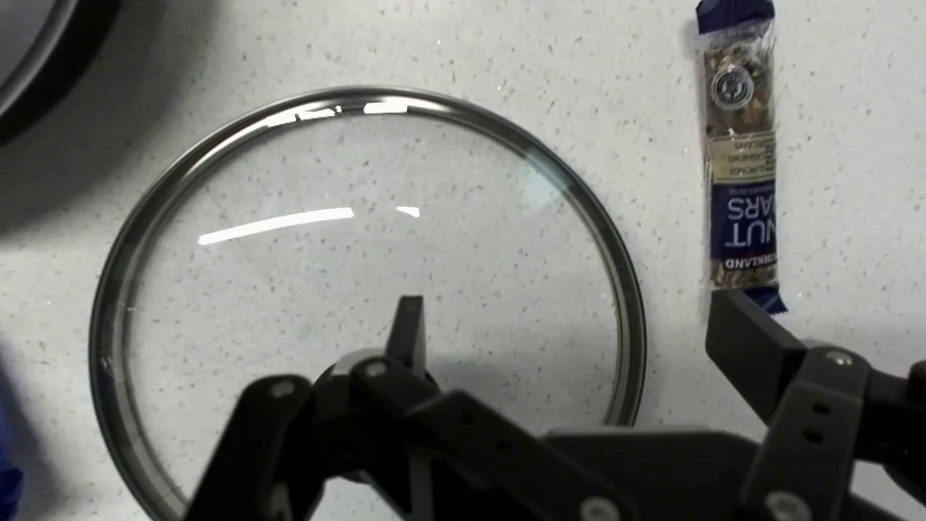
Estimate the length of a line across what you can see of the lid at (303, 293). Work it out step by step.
Real span ≈ 27.2 cm
Endpoints: (90, 338), (614, 228)
Span in pixels = √((614 − 90)² + (338 − 228)²) = 535 px
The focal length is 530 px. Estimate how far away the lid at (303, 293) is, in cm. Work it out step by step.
Depth = focal length × real span ÷ span in pixels = 530 × 27.2 ÷ 535 = 26.9 cm
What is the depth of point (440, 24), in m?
0.257
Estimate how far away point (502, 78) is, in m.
0.264
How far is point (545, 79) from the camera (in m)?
0.267
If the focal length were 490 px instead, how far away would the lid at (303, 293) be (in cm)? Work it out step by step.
Depth = focal length × real span ÷ span in pixels = 490 × 27.2 ÷ 535 = 24.9 cm
